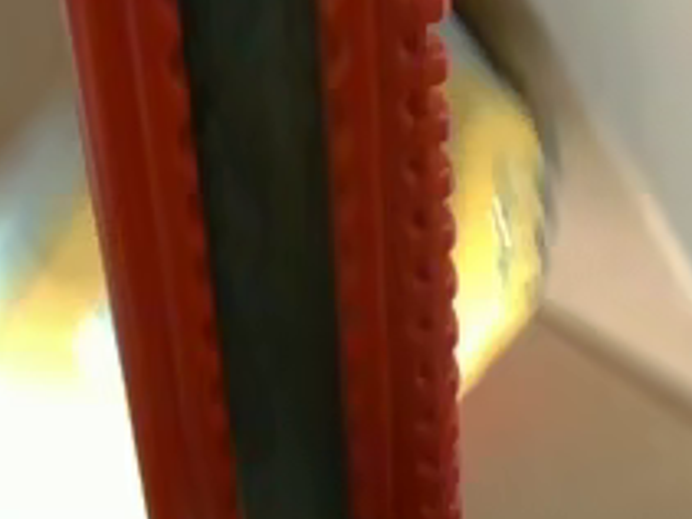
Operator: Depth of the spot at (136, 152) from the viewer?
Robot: 67 millimeters
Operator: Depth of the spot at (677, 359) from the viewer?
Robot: 239 millimeters
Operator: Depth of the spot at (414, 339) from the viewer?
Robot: 74 millimeters
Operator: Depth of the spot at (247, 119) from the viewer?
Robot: 70 millimeters
